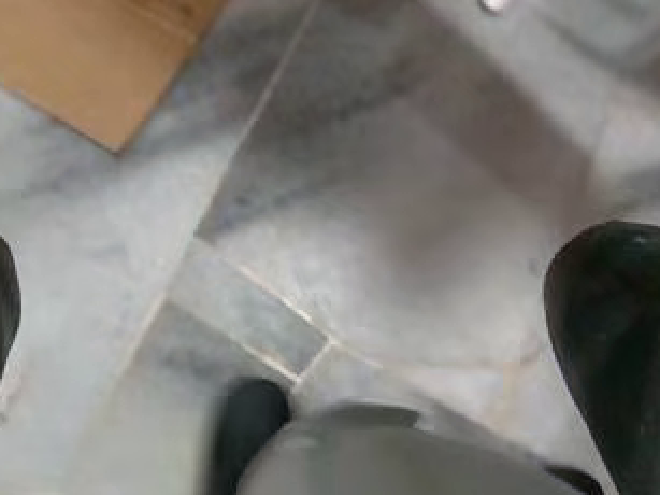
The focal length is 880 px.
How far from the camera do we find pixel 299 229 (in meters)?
0.695

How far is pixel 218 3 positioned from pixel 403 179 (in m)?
0.211

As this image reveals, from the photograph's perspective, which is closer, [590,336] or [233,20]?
[590,336]

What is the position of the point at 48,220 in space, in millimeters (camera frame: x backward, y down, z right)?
(-671, -21, -224)

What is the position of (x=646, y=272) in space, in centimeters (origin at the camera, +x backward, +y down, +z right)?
(-9.0, 0.2, 3.1)

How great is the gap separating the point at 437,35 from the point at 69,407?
42.3 centimetres

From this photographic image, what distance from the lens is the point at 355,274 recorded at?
69.5cm

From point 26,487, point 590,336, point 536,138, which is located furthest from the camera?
point 536,138

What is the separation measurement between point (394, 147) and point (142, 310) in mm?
240

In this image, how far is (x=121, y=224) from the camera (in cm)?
67.7

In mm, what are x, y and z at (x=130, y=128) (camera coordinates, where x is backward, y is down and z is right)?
(-686, -95, -162)

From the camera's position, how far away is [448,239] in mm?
710

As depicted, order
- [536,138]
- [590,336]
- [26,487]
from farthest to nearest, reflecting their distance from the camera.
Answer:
[536,138] → [26,487] → [590,336]

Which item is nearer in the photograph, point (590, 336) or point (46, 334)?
point (590, 336)

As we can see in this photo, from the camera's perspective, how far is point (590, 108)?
0.742 metres

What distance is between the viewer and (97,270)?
670 millimetres

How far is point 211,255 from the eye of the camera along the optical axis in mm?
683

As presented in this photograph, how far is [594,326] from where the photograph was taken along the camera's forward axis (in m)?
0.096

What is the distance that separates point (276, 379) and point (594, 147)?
32.2 centimetres

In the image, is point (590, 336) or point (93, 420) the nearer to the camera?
point (590, 336)

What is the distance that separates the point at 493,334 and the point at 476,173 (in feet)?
0.425

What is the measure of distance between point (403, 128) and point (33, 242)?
31.1 cm

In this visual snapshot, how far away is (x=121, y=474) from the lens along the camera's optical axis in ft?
2.140
